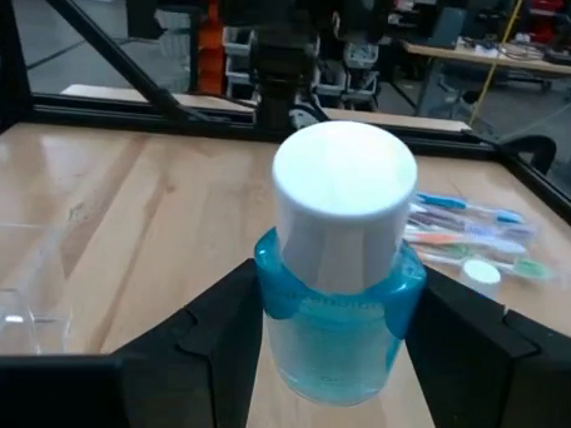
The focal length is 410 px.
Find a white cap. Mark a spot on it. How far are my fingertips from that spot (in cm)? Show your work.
Where the fingertips would meet: at (326, 275), depth ≈ 10.9 cm
White cap: at (344, 175), depth ≈ 6.9 cm
Ahead = object depth - fingertip depth = 6.9 - 10.9 = -4.0 cm
Right of the fingertips ≈ -0.1 cm
Down from the fingertips ≈ -2.4 cm
Distance = sqrt(ahead^2 + right^2 + down^2) = sqrt((-4.0)^2 + (-0.1)^2 + (-2.4)^2) = 4.7 cm
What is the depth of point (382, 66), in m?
2.157
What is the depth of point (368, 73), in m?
2.153
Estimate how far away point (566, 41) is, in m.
2.791
